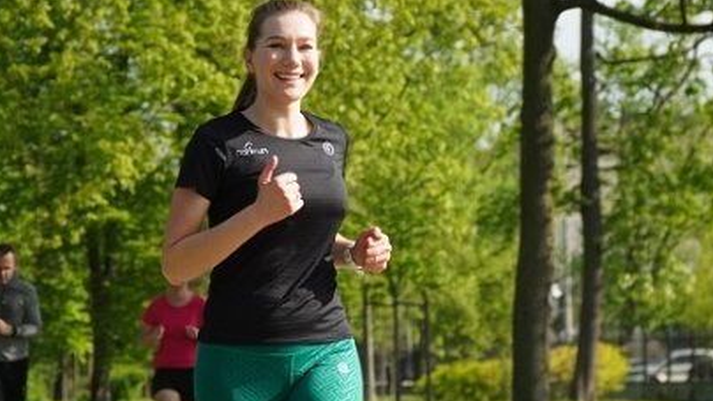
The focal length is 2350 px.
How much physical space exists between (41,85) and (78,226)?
14.9 feet

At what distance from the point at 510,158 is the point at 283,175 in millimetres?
69520

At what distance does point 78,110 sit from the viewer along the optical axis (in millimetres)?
37617

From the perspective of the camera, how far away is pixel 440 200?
38385 millimetres

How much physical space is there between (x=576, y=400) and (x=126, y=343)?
10.2 metres

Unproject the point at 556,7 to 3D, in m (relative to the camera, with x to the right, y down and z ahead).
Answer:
(1.58, -1.52, 18.59)

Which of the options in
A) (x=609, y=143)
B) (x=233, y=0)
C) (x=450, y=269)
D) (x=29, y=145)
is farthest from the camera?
(x=450, y=269)

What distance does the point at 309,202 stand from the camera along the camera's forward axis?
22.5 ft

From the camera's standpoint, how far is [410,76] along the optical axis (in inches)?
1434

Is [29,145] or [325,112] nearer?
[325,112]

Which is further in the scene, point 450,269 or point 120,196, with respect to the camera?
point 450,269

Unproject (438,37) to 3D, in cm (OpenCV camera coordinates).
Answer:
(125, -247, 3577)

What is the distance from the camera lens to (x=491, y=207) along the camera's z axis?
58.0 m

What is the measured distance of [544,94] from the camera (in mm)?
18536

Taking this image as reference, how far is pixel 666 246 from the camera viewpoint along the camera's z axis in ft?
163

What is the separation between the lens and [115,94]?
3700 cm

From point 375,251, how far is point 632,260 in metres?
42.9

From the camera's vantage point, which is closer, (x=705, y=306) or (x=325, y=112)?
(x=325, y=112)

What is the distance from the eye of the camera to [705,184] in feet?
128

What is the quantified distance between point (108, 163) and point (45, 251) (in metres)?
10.4

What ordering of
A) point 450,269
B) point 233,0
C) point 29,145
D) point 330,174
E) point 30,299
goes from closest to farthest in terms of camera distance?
point 330,174
point 30,299
point 233,0
point 29,145
point 450,269

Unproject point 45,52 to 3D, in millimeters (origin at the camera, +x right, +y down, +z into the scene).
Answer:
(-5052, -2404, 38025)

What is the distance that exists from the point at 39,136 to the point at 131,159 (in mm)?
5739
